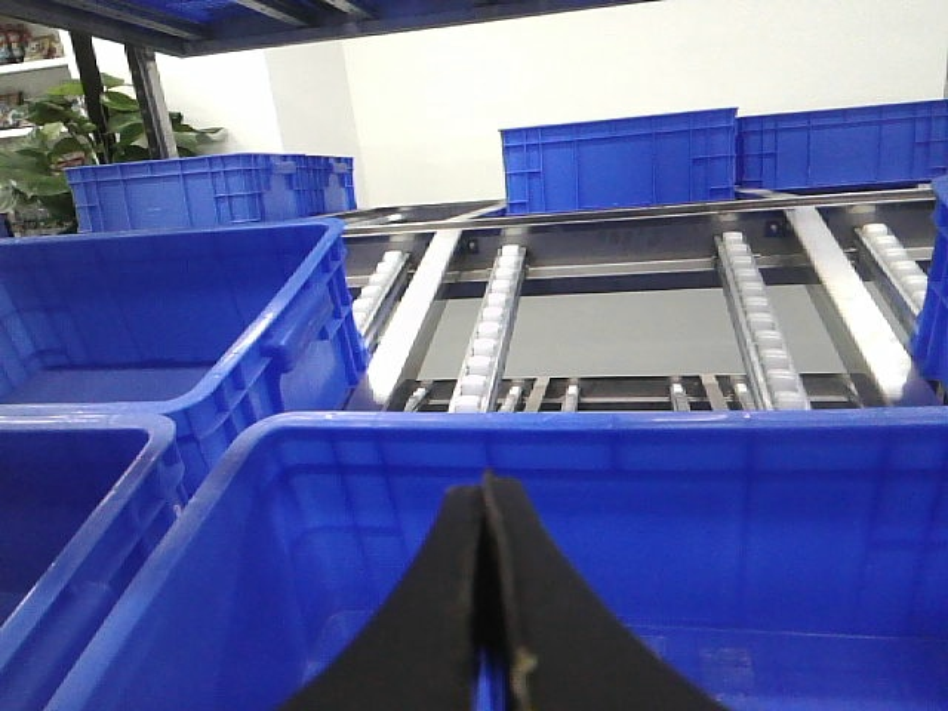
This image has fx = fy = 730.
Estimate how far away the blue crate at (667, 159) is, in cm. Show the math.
Actual span ≈ 42.6 cm
Edges: (506, 172), (733, 153)
Span in pixels = √((733 − 506)² + (172 − 153)²) = 228 px
Distance from the camera = focal length × actual span ÷ span in pixels = 730 × 42.6 ÷ 228 = 136.4 cm
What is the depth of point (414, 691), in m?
0.064
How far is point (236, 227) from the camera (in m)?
0.750
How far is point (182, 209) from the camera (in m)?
1.551
